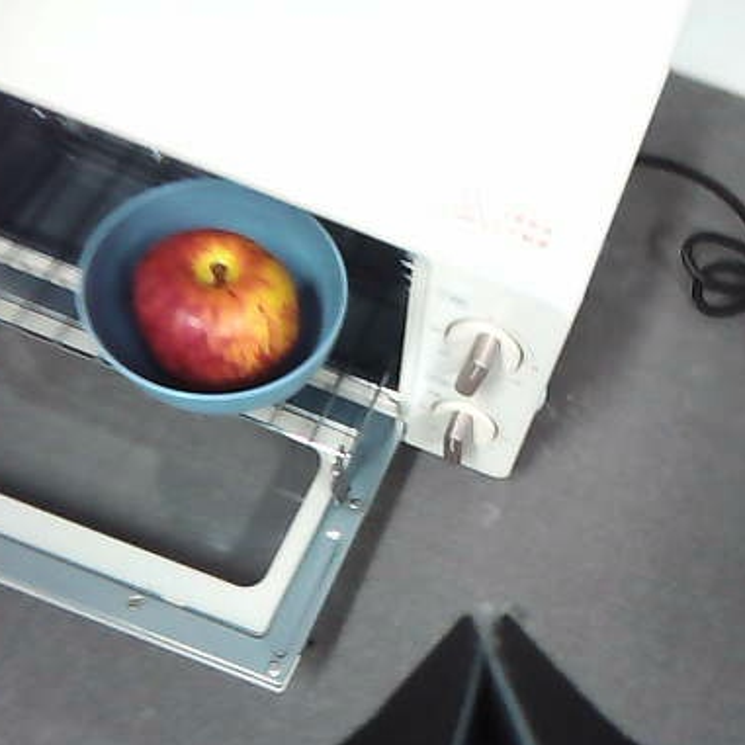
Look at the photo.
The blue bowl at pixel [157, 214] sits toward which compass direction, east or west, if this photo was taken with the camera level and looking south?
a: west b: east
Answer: b
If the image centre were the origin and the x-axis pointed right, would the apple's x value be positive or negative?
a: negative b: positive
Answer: a
